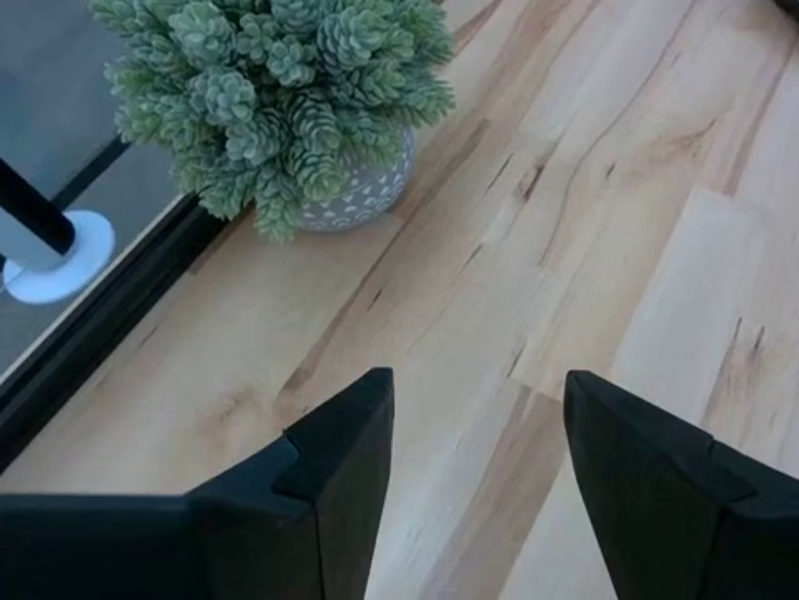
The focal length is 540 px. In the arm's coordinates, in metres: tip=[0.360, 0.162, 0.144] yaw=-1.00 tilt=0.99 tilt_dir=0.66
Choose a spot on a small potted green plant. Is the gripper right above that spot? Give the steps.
Small potted green plant: at (283, 90)
Where the gripper would land: (509, 551)
Error right in the picture: about -0.076 m
Error up in the picture: about 0.157 m
Picture right, in the arm's axes = (cos(yaw), sin(yaw)) = (cos(-1.00), sin(-1.00)) = (0.540, -0.841)
Picture up, in the arm's axes = (-sin(yaw), cos(yaw)) = (0.841, 0.540)
Move = error right * picture right + error up * picture up = -0.076 * (0.540, -0.841) + 0.157 * (0.841, 0.540) = (0.091, 0.149) m
New position = tip + move = (0.360, 0.162) + (0.091, 0.149) = (0.451, 0.311) m
Length of the move = sqrt(0.091^2 + 0.149^2) = 0.175 m
Lined up (within 0.02 m)? 0.175 >= 0.02, so no
